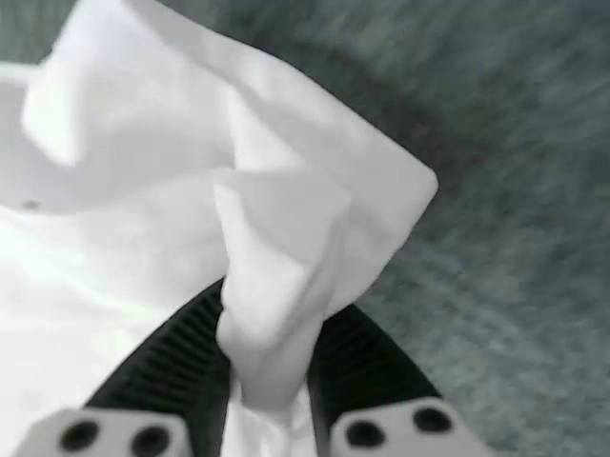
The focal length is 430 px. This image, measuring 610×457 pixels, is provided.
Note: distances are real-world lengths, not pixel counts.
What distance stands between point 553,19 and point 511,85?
0.02 meters

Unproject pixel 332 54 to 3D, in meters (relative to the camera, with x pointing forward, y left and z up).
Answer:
(0.119, -0.009, 0.046)

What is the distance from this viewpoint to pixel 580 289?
0.11m

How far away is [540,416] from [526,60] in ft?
0.33

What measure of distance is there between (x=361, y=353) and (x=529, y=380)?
0.06 metres

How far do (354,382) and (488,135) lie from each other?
7.0 cm

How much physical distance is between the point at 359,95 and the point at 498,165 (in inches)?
1.61

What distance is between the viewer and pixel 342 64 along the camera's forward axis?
11.8 centimetres

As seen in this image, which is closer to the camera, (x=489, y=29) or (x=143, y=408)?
(x=143, y=408)

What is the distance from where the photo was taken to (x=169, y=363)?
8.9 cm

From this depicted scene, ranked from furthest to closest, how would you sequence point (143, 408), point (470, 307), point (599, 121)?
1. point (470, 307)
2. point (599, 121)
3. point (143, 408)

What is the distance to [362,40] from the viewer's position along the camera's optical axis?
116 millimetres

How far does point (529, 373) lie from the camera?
12.4 cm

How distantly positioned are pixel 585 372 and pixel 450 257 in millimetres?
47

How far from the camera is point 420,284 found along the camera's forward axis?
0.13 m

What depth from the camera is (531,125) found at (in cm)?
10.6

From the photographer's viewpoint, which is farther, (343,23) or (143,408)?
(343,23)

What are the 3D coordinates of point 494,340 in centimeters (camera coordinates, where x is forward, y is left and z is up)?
(12.5, -5.6, -3.4)

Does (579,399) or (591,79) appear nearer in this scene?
(591,79)

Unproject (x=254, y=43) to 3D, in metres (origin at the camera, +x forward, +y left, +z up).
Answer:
(0.124, 0.013, 0.051)

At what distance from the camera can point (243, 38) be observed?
0.12 metres

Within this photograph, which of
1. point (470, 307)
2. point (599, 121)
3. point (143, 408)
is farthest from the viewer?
point (470, 307)

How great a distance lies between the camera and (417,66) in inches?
4.39
